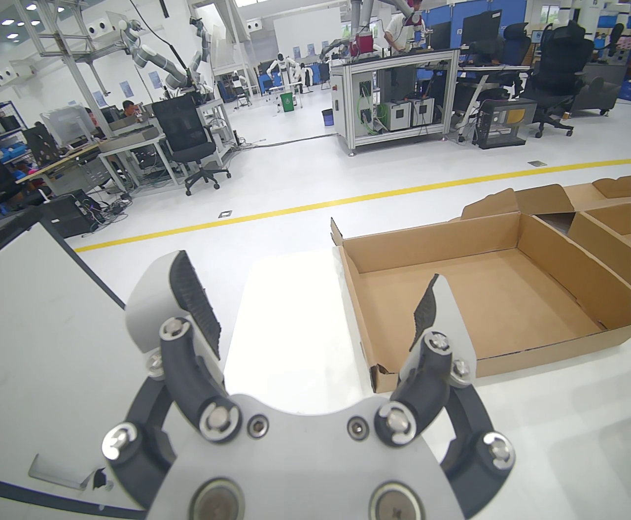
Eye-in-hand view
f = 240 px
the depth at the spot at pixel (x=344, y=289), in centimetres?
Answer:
Estimated at 40.8 cm.
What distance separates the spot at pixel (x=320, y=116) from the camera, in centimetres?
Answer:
About 462.8 cm.
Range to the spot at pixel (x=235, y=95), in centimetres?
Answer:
Somewhere near 628.8 cm.
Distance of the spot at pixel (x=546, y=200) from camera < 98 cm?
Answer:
yep
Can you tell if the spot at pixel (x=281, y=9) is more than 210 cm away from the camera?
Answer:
yep
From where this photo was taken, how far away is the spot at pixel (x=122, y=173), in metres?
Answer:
3.406 m.
